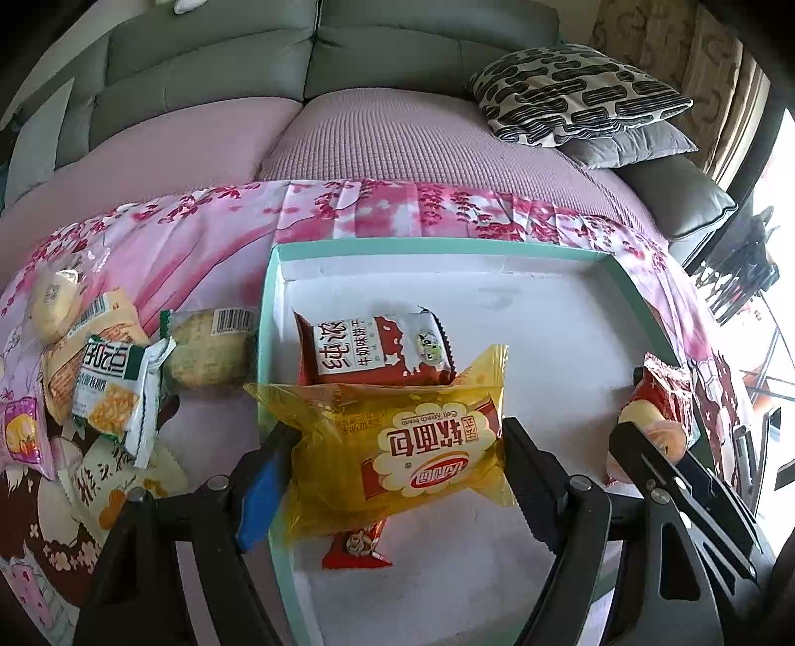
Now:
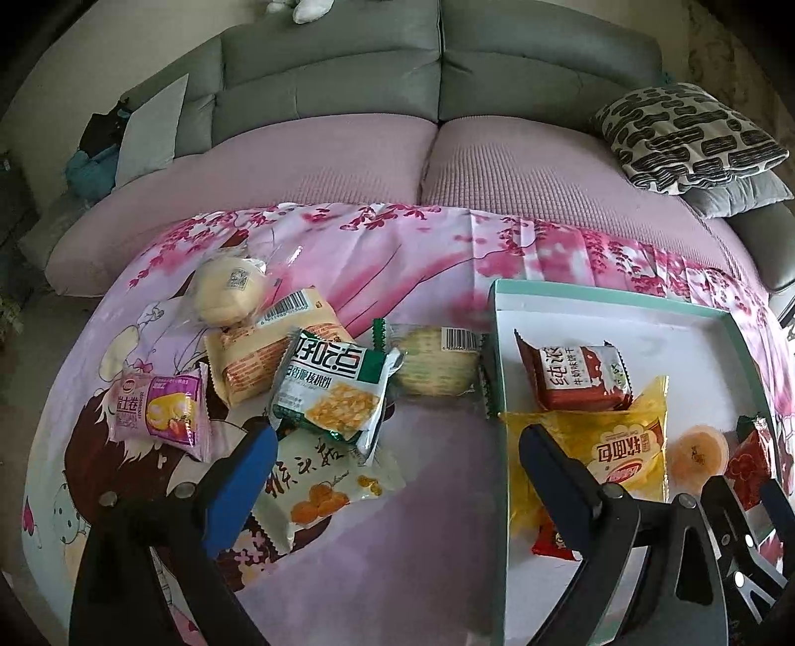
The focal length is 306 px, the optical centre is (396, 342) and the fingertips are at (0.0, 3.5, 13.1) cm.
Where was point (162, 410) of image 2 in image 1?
[14, 434]
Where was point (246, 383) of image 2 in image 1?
[65, 396]
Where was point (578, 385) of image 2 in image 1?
[364, 366]
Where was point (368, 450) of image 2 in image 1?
[136, 451]
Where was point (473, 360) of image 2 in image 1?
[242, 341]
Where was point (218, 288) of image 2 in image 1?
[41, 306]
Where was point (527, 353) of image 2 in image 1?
[301, 331]
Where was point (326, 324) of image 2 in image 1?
[119, 325]
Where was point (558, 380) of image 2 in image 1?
[335, 363]
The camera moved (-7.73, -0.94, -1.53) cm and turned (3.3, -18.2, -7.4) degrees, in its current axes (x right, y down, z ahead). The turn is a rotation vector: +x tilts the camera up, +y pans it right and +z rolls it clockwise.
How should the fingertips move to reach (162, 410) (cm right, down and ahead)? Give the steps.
In image 1: (14, 434)
Lens distortion: too large to triangulate
Depth ≈ 15.5 cm
Right of the camera ≈ -15.5 cm
Down from the camera ≈ 4.5 cm
Offset = (right, down, depth) - fingertips = (-15.5, 4.5, 15.5) - (0.0, 3.5, 13.1) = (-15.5, 1.0, 2.4) cm
Between the fingers? no
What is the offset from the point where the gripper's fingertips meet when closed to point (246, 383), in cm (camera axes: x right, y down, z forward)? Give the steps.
In image 1: (65, 396)
Lens distortion: too large to triangulate
Depth ≈ 18.1 cm
Right of the camera ≈ -9.8 cm
Down from the camera ≈ 2.7 cm
Offset = (right, down, depth) - fingertips = (-9.8, 2.7, 18.1) - (0.0, 3.5, 13.1) = (-9.8, -0.8, 5.0) cm
Between the fingers? no
